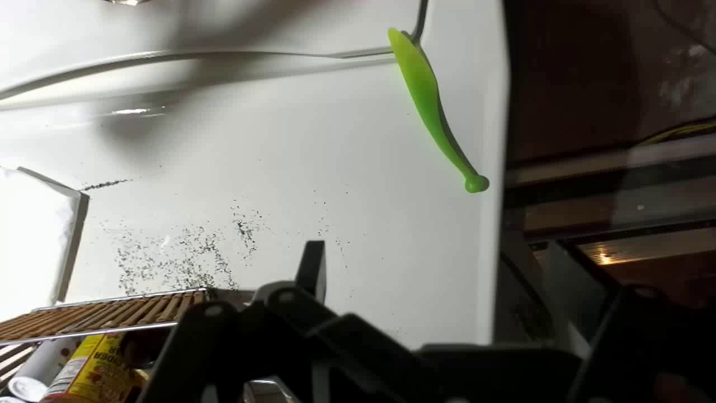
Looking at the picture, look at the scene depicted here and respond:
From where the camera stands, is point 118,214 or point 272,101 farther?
point 118,214

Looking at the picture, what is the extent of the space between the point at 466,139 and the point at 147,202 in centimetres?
33.6

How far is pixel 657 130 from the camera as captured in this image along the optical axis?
1.227 metres

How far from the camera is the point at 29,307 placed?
19.69 inches

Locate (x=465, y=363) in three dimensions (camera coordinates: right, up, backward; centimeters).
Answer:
(2.3, -3.5, -9.1)

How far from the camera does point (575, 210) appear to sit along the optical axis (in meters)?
1.347

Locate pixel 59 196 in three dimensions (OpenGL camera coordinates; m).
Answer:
(-0.315, 0.009, -0.429)

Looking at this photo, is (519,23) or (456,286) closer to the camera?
(519,23)

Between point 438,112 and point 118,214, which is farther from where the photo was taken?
point 118,214

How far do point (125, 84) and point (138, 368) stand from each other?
318mm

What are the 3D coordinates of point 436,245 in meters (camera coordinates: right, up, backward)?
(0.084, -0.047, -0.461)

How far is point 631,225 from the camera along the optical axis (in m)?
1.360

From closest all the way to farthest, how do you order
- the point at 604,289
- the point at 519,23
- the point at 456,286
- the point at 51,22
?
the point at 604,289
the point at 51,22
the point at 519,23
the point at 456,286

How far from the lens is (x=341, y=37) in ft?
1.183

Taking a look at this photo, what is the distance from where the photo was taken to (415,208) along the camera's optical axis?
0.437 metres

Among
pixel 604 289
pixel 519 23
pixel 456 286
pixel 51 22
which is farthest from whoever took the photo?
pixel 456 286

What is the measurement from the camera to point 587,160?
4.115 ft

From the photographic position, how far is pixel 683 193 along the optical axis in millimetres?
1308

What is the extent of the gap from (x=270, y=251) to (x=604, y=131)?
1138 millimetres

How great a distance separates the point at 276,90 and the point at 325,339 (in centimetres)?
32.9

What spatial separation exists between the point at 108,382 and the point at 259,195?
0.265 metres

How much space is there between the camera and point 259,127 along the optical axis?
397 mm

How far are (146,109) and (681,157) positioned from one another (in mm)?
1472
